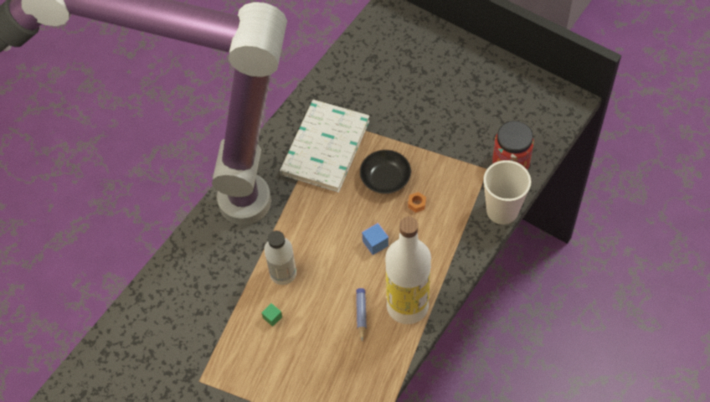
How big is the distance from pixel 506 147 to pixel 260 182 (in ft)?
1.541

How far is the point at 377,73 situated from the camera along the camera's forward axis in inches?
91.77

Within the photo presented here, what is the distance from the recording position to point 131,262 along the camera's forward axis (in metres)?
2.823

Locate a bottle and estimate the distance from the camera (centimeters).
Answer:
(280,258), 200.9 centimeters

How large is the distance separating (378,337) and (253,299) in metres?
0.243

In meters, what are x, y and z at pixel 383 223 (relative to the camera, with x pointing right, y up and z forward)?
(0.053, -0.042, 2.153)

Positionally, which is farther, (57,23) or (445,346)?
(445,346)

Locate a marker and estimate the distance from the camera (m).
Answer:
(361, 311), 2.043 m

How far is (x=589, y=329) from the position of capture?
2691 millimetres

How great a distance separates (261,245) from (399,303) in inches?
12.38

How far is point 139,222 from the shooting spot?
288.0 centimetres

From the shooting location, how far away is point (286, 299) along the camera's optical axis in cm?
208.0

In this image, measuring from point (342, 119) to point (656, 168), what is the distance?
103.3 centimetres

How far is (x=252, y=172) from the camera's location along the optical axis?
2045 millimetres

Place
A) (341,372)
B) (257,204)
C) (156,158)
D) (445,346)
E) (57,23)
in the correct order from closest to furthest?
(57,23) → (341,372) → (257,204) → (445,346) → (156,158)

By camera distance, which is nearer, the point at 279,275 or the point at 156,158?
the point at 279,275

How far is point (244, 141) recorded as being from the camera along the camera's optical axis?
1942 mm

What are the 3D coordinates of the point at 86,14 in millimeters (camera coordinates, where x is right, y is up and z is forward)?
(-426, 296, 1804)

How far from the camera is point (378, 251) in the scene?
2119mm
